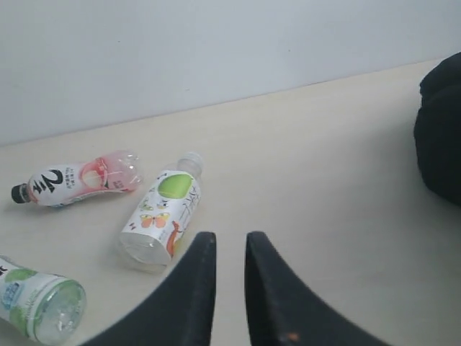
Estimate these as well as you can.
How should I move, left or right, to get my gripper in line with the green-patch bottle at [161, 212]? left
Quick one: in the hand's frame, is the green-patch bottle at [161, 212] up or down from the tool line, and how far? 0.143 metres down
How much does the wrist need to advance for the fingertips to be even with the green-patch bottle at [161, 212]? 0.293 metres
